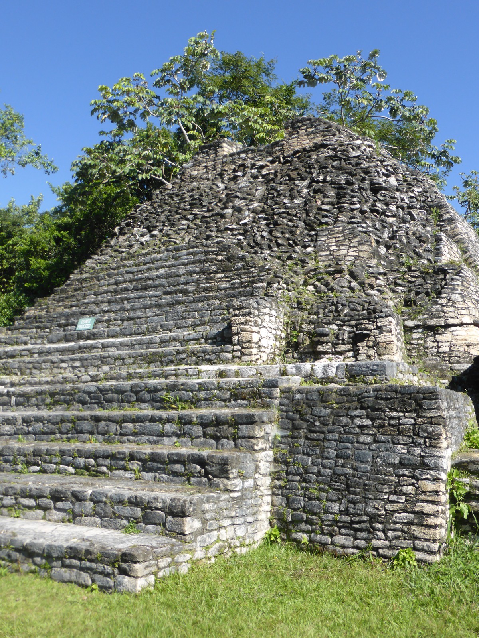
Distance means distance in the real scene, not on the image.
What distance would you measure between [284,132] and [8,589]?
12.6 meters

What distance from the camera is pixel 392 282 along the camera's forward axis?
9.76 m

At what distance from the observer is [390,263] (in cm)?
1009

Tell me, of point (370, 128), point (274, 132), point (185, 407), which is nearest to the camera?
point (185, 407)

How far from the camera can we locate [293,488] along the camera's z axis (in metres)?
5.92

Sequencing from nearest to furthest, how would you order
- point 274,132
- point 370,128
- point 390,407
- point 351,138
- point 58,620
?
point 58,620
point 390,407
point 351,138
point 274,132
point 370,128

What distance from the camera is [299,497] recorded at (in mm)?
5867

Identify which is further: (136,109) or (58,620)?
(136,109)

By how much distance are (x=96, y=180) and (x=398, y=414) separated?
50.0 ft

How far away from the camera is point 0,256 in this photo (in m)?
21.1

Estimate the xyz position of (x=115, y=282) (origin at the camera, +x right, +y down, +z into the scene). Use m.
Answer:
(-2.69, -0.80, 11.81)

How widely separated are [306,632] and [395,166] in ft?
35.1

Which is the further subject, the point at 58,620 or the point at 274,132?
the point at 274,132

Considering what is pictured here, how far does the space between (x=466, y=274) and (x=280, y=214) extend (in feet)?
13.7

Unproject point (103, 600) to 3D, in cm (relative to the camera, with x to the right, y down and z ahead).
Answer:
(-109, 225, 436)

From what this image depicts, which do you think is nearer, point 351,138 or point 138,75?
point 351,138

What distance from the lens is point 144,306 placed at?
1050 cm

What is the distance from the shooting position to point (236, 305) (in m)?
8.48

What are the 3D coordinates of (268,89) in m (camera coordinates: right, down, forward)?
(1.22, -9.53, 22.64)

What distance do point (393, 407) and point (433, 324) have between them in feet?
12.7

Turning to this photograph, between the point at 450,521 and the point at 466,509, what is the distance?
0.21 meters

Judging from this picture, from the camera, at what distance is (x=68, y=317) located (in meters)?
11.2

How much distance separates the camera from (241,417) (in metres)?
5.95
